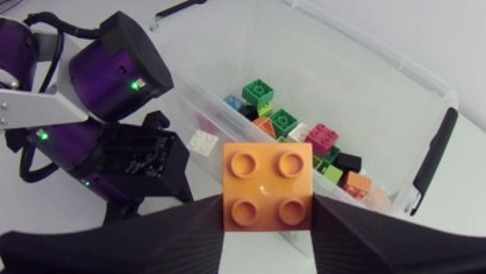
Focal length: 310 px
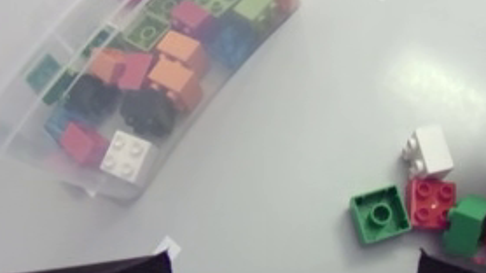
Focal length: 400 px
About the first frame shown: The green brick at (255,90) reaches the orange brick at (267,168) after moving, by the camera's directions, 22mm right, 57mm down and 321mm back.
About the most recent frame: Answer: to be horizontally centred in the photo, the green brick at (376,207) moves left.
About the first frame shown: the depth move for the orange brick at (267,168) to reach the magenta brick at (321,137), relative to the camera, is farther
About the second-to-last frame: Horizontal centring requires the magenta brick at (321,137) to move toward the left.
